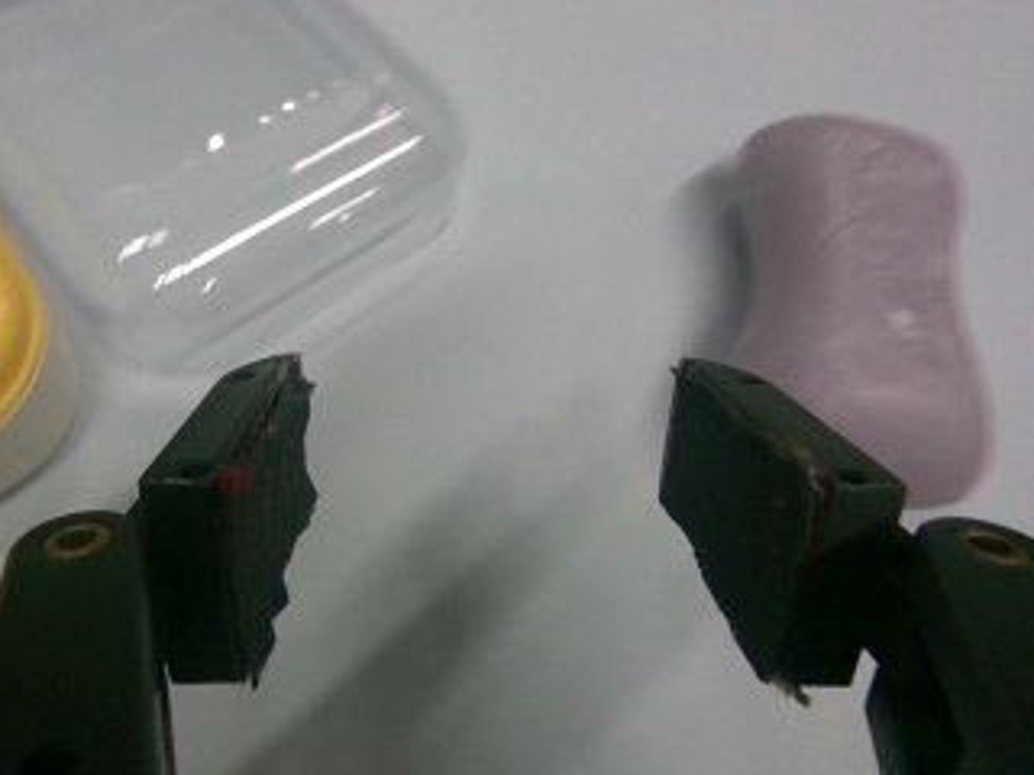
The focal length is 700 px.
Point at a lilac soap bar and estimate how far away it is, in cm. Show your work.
Position in the image: (854, 340)
Endpoints: (746, 327), (958, 300)
Apparent size = sqrt((958 - 746)**2 + (327 - 300)**2) = 214 px
Real size ~ 3.9 cm
Distance = focal length * real size / apparent size = 700 * 3.9 / 214 = 12.8 cm
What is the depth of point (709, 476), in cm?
8.8
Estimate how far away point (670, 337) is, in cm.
16.3
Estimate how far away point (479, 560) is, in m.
0.138
